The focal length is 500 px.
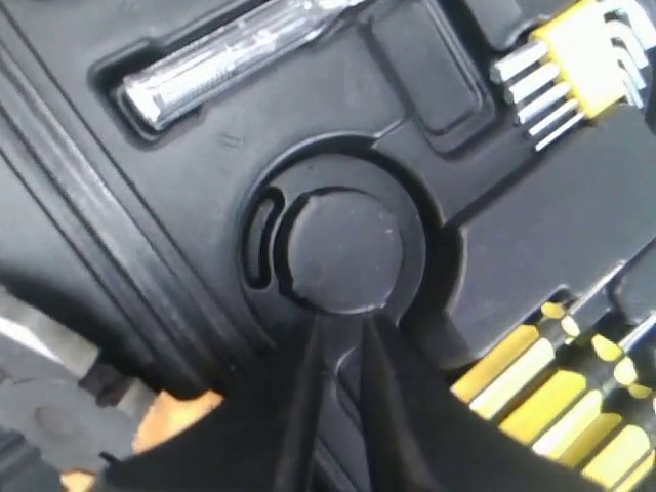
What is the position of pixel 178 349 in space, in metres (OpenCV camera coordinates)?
(-0.027, 0.022, 0.093)

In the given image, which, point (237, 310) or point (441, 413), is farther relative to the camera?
point (237, 310)

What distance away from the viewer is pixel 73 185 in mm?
88

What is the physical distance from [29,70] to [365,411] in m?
0.092

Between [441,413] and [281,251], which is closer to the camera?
[441,413]

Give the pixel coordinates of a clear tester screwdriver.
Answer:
[235, 63]

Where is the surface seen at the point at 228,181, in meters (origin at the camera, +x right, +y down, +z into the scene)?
(-0.019, -0.009, 0.099)

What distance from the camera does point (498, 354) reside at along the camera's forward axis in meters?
0.107

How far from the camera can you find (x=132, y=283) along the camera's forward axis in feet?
0.300

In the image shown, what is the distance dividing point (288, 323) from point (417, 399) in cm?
3.5

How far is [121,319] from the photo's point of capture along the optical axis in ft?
0.302

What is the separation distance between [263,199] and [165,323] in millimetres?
30

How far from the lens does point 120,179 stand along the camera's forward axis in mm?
93

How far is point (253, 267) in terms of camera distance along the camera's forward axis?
4.06 inches

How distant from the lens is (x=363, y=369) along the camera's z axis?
11.2 centimetres

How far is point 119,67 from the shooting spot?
0.302 ft

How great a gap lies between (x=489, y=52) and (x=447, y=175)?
2.9 cm
